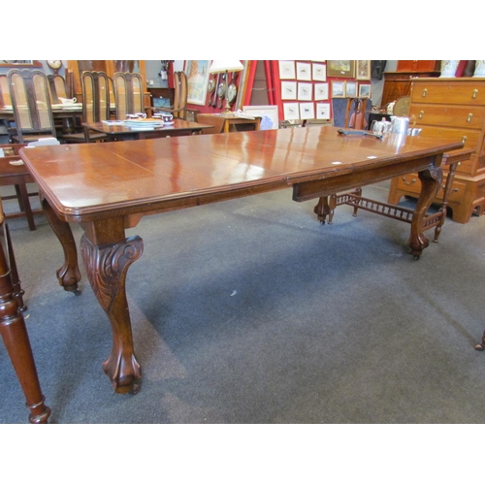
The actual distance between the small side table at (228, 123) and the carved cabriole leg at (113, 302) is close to 10 ft.
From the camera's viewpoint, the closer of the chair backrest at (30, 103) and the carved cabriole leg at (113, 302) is the carved cabriole leg.
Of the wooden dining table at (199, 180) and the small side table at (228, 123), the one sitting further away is the small side table.
